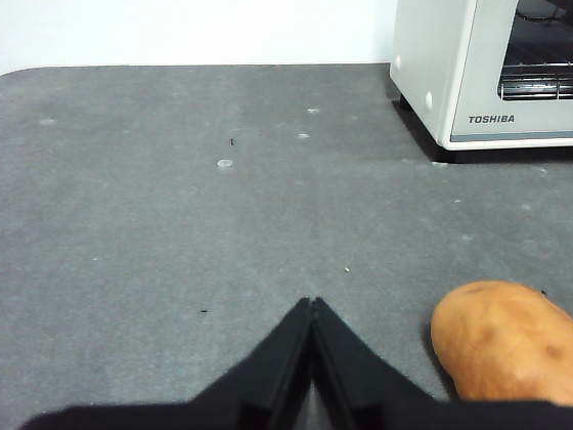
<question>Need depth of the potato at (x=525, y=349) from the camera. Round it.</question>
<answer>7 in</answer>
<question>Could you figure out which of the spot at pixel (x=555, y=334) and the spot at pixel (x=341, y=95) is farther away?</question>
<answer>the spot at pixel (x=341, y=95)</answer>
<question>Tell which is farther away: the spot at pixel (x=509, y=102) or the spot at pixel (x=40, y=125).</question>
<answer>the spot at pixel (x=40, y=125)</answer>
